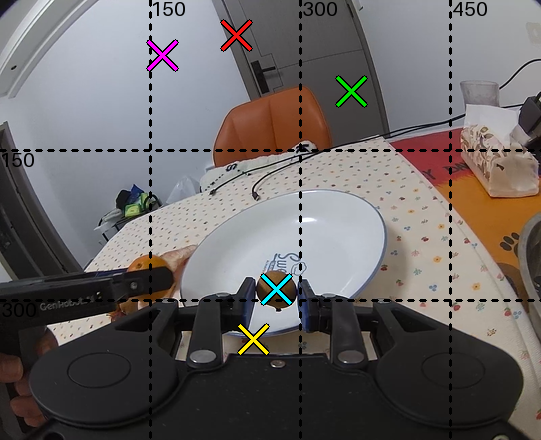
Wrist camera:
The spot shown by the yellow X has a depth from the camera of 20.0 cm.
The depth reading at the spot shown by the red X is 131.9 cm.
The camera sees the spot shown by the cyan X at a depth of 12.7 cm.
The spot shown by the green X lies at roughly 151.5 cm from the camera.
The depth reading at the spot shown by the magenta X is 136.5 cm.
